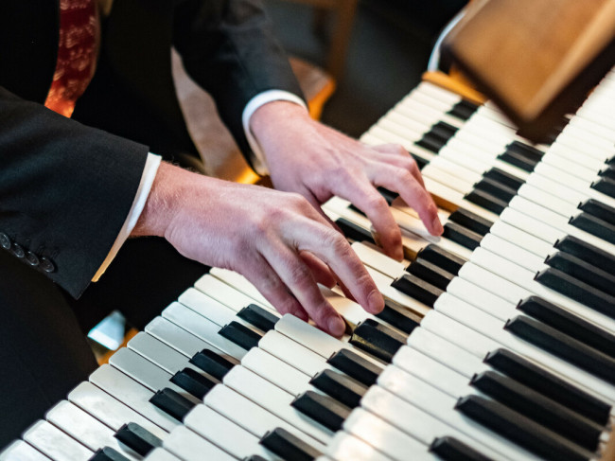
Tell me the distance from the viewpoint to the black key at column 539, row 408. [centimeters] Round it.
about 52 cm

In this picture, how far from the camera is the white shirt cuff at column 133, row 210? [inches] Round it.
about 24 in

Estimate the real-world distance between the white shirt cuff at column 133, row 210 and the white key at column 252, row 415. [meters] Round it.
about 0.16 m

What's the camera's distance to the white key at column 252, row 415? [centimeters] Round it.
about 52 cm

